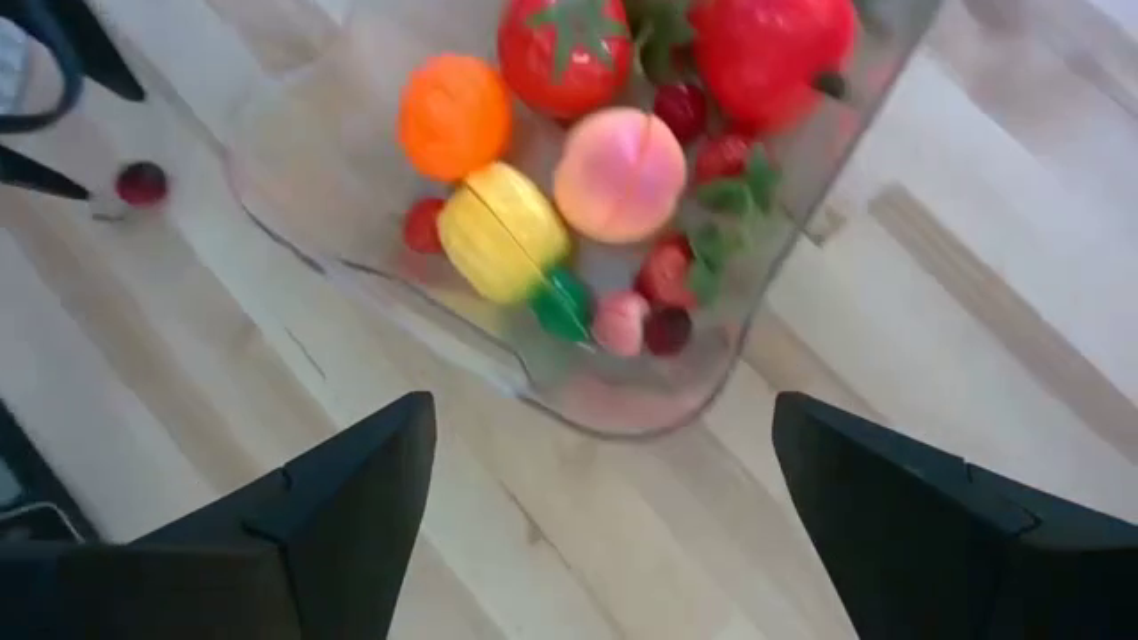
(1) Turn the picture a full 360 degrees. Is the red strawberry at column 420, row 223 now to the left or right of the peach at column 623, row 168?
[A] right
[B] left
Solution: B
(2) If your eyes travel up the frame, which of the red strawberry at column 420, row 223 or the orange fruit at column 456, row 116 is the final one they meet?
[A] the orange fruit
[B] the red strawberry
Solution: A
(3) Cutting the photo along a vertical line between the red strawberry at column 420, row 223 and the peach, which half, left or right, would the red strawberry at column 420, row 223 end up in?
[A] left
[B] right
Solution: A
